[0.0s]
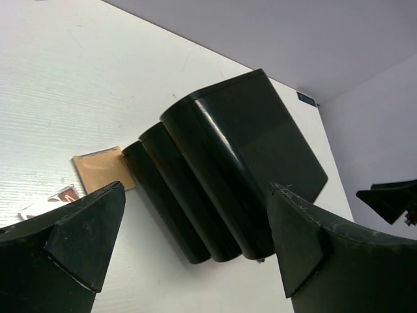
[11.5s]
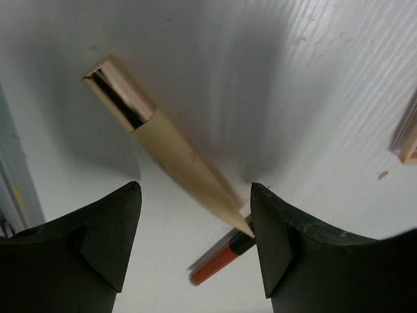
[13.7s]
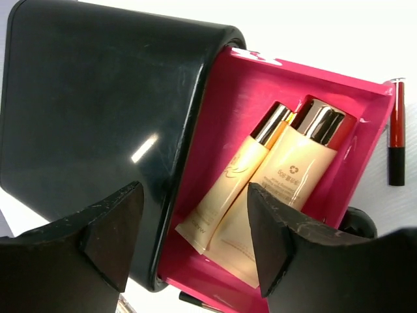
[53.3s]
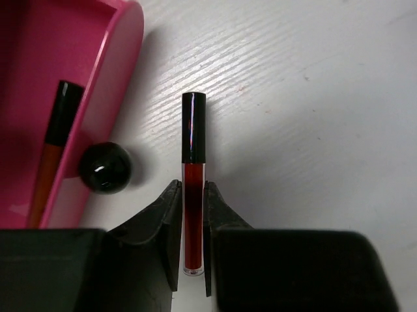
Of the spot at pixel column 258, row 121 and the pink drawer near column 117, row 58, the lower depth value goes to the pink drawer near column 117, row 58.
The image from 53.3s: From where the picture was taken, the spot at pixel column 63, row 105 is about 5.8 inches away.
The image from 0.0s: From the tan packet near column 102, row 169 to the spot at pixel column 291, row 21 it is 20.5 inches.
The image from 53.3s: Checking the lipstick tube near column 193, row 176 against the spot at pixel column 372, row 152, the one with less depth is the lipstick tube near column 193, row 176.
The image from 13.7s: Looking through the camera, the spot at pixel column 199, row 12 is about 12.9 inches away.
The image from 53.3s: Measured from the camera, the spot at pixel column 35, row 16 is 5.9 inches away.
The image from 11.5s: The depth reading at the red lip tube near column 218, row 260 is 7.8 inches.
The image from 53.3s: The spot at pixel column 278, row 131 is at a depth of 6.3 inches.
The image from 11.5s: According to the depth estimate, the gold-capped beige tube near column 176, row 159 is 4.9 inches from the camera.
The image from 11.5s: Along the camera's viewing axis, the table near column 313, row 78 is 4.4 inches out.
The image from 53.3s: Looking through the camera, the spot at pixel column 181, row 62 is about 6.3 inches away.
